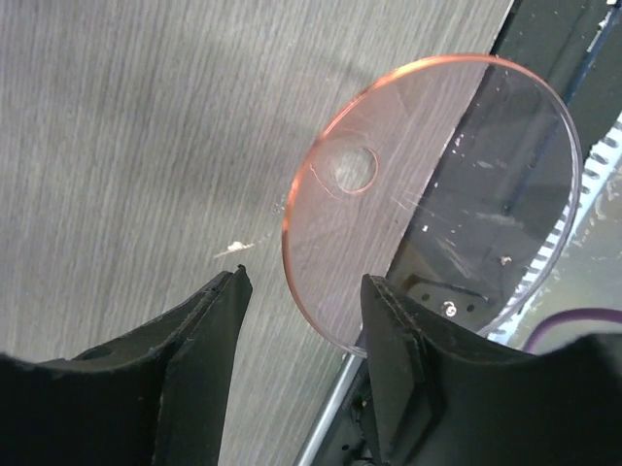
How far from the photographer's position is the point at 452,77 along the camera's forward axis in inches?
8.34

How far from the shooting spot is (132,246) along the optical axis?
206 millimetres

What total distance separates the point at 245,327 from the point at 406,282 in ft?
0.365

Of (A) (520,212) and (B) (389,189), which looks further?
(A) (520,212)

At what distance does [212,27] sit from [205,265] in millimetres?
124

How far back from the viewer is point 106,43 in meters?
0.169

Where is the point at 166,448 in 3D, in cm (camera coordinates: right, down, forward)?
(-2.8, 4.1, 7.2)

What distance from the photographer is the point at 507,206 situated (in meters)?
0.252

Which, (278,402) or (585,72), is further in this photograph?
(278,402)

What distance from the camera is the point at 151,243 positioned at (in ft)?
0.683

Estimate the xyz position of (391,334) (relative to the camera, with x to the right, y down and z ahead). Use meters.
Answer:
(0.022, 0.027, 0.104)

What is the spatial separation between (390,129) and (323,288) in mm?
107

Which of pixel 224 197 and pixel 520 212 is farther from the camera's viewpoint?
pixel 520 212

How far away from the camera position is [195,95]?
0.609 feet

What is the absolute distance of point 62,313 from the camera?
0.211 m

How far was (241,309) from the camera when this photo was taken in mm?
156

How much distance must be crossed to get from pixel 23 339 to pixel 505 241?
1.000 ft

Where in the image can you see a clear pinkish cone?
(428, 175)
